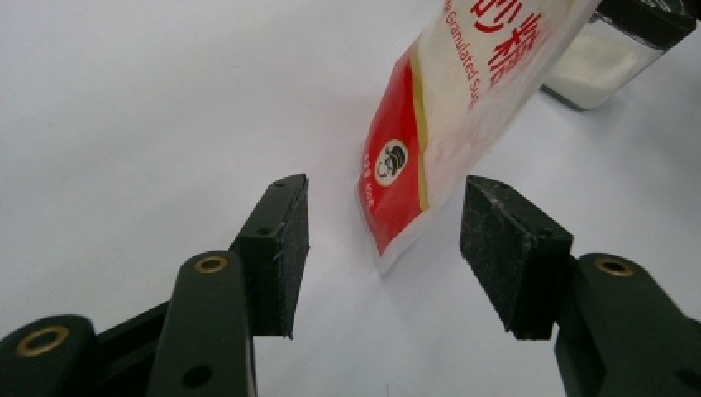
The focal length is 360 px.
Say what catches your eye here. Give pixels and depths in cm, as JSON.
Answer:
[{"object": "jar", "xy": [600, 68], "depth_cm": 26.2}]

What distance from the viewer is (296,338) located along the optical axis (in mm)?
159

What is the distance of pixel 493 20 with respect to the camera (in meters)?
0.118

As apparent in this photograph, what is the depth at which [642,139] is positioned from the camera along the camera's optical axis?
300mm

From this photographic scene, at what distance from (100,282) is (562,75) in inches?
12.83

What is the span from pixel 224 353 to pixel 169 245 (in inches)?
5.04

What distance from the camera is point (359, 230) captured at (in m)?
0.192

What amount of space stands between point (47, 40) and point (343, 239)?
194mm

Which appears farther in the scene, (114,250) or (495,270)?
(114,250)

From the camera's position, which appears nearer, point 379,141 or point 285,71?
point 379,141

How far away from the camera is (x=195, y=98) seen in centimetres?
20.2

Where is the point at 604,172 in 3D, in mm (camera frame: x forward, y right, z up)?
(269, 192, 20)

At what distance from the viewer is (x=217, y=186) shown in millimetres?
182

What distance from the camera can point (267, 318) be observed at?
8.0 centimetres

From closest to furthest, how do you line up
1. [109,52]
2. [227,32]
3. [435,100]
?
[435,100]
[109,52]
[227,32]

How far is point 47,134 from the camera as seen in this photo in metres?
0.171

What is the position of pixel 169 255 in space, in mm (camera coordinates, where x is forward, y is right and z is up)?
(161, -82, -26)
